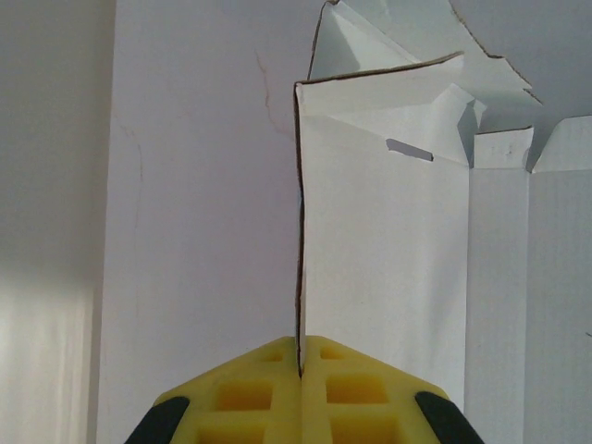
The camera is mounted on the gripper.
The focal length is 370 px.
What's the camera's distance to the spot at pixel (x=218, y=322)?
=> 11.9 inches
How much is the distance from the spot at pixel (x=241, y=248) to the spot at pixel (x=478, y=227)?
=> 6.8 inches
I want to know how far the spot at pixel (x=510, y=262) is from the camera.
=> 7.2 inches
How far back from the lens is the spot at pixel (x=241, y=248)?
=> 11.4 inches
